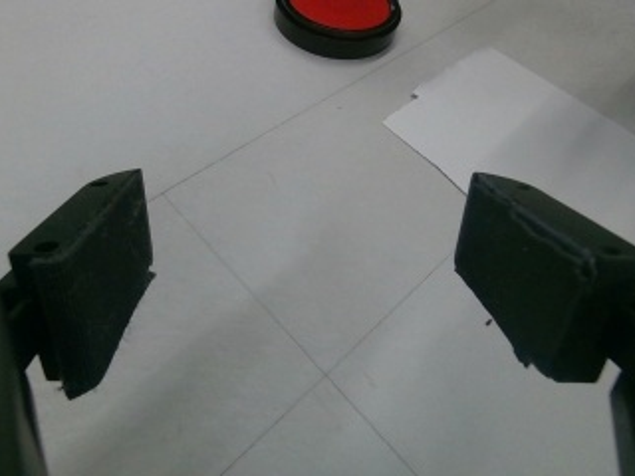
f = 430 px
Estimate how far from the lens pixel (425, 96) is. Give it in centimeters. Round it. 22 centimeters
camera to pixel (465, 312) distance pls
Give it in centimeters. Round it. 16 centimeters
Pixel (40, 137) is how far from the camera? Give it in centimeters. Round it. 16 centimeters
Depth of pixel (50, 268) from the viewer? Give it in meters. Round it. 0.06 meters
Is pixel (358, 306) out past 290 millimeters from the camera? No
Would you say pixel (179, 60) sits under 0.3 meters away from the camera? Yes
